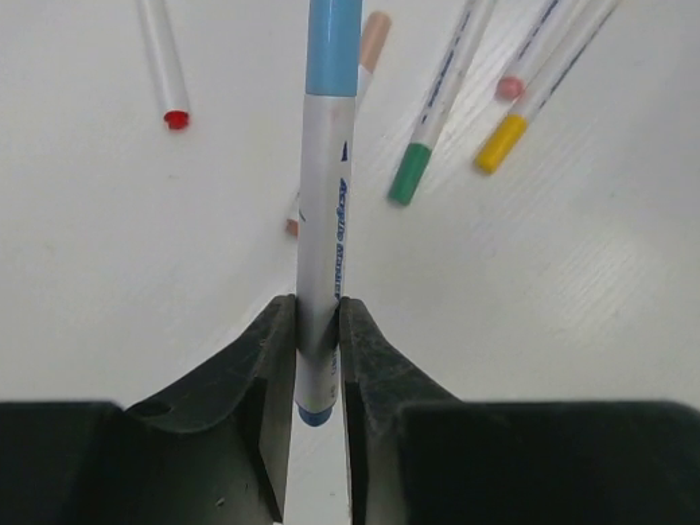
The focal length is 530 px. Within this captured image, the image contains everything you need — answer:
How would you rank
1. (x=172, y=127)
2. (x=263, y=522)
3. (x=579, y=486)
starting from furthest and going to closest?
1. (x=172, y=127)
2. (x=263, y=522)
3. (x=579, y=486)

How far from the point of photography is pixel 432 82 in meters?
0.273

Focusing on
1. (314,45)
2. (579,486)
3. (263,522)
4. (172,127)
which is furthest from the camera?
(172,127)

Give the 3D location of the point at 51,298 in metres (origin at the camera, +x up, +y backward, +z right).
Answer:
(-0.019, -0.269, -0.155)

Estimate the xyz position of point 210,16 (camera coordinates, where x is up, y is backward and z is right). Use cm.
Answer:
(12.9, -27.1, -7.3)

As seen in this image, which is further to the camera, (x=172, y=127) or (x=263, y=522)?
(x=172, y=127)

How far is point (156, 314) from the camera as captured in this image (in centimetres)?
27.1

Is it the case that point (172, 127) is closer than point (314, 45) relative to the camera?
No

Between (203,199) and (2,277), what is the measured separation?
0.113m

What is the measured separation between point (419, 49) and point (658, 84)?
5.02 inches

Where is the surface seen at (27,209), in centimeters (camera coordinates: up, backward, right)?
(2.8, -26.9, -16.8)

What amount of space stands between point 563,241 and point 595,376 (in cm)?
7.1

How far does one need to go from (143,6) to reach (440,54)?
0.518 ft

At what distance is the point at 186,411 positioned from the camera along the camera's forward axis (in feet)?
0.232

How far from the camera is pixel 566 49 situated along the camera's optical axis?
0.268 meters

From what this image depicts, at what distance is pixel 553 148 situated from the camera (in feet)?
0.901

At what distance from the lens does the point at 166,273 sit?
0.888ft

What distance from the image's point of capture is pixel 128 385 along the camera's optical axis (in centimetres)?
27.0

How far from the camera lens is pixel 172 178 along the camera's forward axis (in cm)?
27.1

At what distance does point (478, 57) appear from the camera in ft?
0.899

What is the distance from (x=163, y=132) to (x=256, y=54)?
0.063 metres

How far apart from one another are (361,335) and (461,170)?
0.185 m
